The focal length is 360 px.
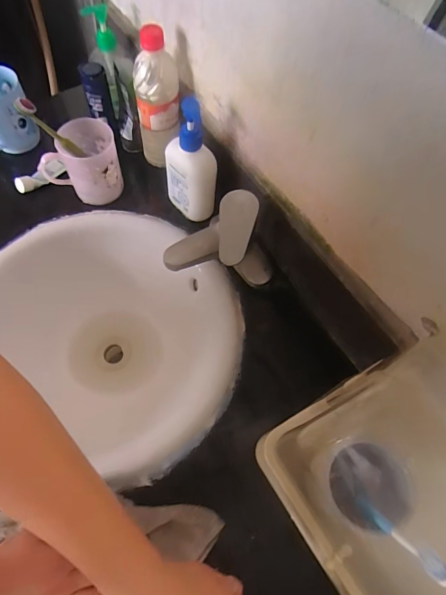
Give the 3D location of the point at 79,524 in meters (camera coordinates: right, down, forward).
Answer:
(-0.109, 0.172, 0.259)

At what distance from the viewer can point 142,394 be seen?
1.923ft

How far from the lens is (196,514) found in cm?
40.9

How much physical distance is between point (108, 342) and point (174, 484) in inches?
10.91

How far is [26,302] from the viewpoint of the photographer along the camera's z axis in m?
0.584

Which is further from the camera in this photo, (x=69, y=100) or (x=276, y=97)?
(x=69, y=100)

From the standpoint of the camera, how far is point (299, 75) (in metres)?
0.382

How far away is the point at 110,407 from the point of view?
22.89 inches

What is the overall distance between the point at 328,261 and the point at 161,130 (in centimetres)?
34.6

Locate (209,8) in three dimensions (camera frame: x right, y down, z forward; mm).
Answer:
(-18, -350, 453)

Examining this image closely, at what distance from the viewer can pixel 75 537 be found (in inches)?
10.12

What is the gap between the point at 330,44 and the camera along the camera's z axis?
12.69 inches

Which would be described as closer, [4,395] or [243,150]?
[4,395]

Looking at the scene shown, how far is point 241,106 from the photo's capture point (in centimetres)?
47.5

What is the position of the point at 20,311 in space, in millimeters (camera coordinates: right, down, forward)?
(-343, 24, 585)

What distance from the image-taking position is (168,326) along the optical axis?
0.602m

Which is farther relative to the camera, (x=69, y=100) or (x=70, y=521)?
(x=69, y=100)

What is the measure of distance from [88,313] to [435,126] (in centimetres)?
53.0

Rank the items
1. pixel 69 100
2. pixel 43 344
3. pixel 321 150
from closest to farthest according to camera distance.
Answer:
pixel 321 150, pixel 43 344, pixel 69 100

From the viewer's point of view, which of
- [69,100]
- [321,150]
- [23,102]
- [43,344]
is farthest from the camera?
[69,100]

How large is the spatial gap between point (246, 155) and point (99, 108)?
0.277 meters

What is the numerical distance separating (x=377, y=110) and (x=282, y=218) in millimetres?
191

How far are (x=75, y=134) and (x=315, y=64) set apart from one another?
378mm
